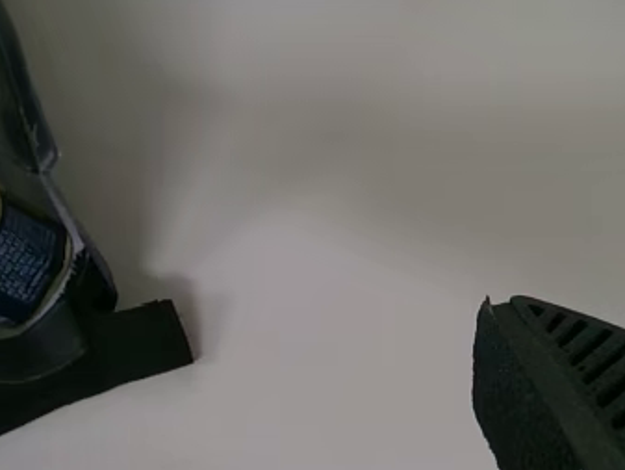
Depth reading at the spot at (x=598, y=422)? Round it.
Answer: I'd estimate 8 centimetres.
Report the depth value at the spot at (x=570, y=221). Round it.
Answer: 24 centimetres, roughly.
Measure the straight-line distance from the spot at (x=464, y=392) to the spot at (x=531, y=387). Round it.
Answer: Looks like 14 centimetres.
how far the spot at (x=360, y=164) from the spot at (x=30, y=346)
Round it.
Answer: Around 15 centimetres, point to point.
